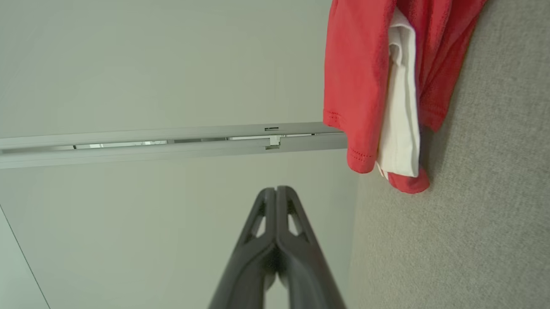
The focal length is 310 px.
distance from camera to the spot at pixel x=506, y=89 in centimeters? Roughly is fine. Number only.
15
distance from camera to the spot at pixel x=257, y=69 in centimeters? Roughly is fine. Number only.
68
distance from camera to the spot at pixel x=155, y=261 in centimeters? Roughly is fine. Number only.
83
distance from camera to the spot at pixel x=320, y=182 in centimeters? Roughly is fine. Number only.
78
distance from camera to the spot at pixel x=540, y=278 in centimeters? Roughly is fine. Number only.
13
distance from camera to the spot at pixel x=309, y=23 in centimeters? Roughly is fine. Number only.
65
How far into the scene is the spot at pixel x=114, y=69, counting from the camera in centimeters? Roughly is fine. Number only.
66
